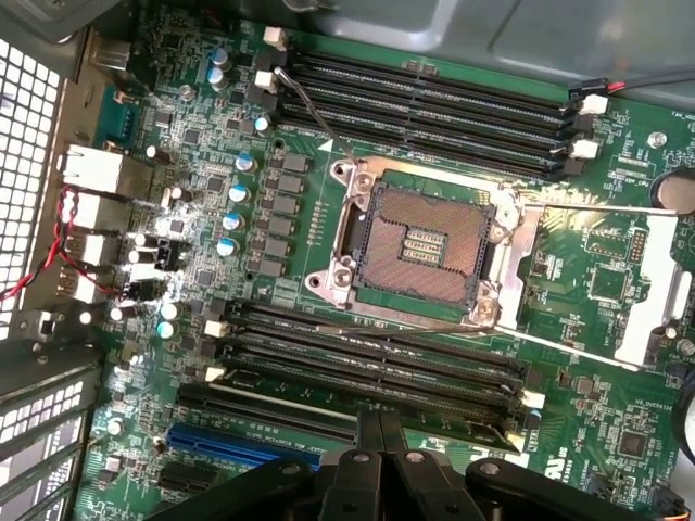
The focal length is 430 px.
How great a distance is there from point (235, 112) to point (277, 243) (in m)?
0.069

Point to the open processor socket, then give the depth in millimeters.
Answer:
[418,244], 208 millimeters

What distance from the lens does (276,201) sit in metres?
0.205

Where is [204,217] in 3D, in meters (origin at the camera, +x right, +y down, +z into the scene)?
(-0.070, -0.024, 0.211)

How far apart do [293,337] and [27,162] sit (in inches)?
5.17

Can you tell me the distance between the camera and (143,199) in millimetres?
209

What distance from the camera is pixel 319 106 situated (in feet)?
0.674

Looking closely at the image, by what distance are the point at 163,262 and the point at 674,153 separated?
251mm

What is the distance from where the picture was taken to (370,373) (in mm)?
207

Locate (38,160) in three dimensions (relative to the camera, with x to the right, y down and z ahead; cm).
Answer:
(-12.5, -4.3, 17.1)

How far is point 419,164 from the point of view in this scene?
0.208 m

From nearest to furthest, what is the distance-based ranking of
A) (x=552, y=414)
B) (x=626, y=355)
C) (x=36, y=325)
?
(x=626, y=355), (x=36, y=325), (x=552, y=414)

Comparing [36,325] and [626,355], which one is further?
[36,325]

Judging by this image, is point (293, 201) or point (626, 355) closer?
point (626, 355)

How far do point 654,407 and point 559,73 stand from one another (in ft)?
0.547

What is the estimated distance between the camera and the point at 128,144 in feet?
0.689

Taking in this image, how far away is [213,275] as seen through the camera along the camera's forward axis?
0.211 meters

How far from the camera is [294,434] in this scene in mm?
211
